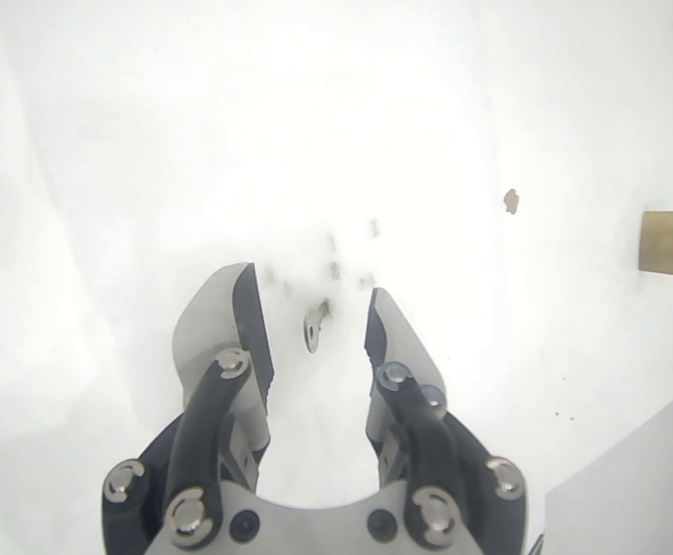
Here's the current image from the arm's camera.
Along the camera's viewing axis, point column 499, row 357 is 21.0 centimeters out.
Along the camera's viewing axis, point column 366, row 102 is 15.4 centimeters out.
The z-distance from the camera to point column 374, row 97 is 15.5 centimeters.
